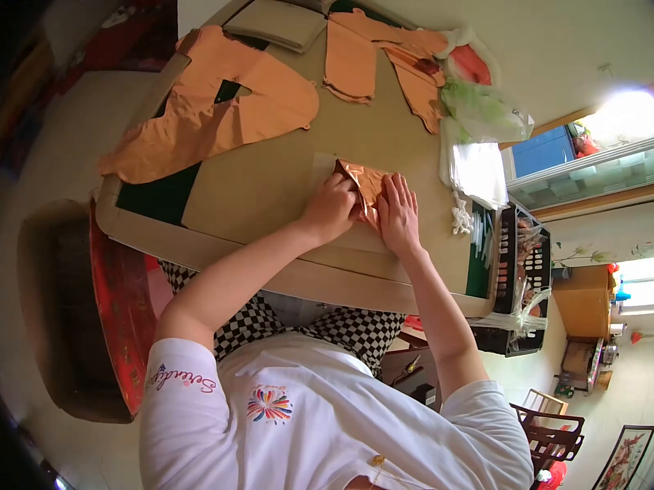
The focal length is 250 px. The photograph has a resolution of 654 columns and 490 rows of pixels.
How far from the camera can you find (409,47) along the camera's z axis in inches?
22.20

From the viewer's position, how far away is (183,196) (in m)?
0.344

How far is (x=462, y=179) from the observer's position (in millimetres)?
539

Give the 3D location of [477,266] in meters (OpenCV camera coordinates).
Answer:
(0.376, 0.056, 0.550)

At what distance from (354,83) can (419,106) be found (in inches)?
7.17

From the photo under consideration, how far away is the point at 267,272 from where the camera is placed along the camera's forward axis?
1.105 feet

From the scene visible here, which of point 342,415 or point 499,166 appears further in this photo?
point 499,166

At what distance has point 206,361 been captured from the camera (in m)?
0.221

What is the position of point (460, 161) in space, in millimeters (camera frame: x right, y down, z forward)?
(330, -211, 542)

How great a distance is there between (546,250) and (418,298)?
2.306ft

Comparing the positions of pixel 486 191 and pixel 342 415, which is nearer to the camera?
pixel 342 415

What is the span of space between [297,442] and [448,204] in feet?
1.783

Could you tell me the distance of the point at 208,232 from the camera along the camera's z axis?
1.092 feet

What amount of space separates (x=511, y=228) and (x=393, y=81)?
0.527m

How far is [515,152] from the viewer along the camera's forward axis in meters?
1.989

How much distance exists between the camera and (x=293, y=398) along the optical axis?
25.6 centimetres

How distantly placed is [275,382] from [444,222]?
1.510 feet

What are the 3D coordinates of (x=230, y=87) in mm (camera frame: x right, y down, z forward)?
(-191, -293, 381)

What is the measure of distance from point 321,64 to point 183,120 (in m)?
0.309

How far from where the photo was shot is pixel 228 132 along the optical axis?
14.74 inches
